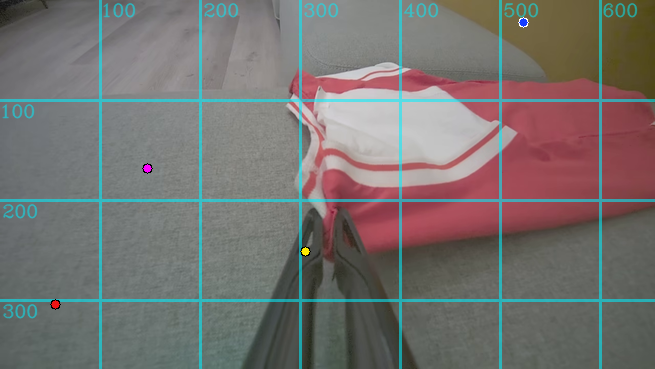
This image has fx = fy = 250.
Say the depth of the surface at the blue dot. 622 millimetres
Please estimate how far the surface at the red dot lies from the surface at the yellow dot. 118 millimetres
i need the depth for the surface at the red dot 102 millimetres
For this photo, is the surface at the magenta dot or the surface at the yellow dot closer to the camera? The surface at the yellow dot
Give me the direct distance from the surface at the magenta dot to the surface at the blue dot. 894 millimetres
